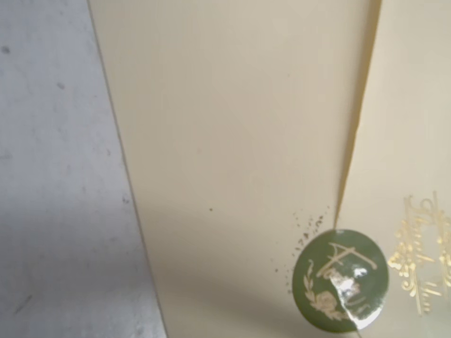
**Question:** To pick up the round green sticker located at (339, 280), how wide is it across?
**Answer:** Something like 29 mm.

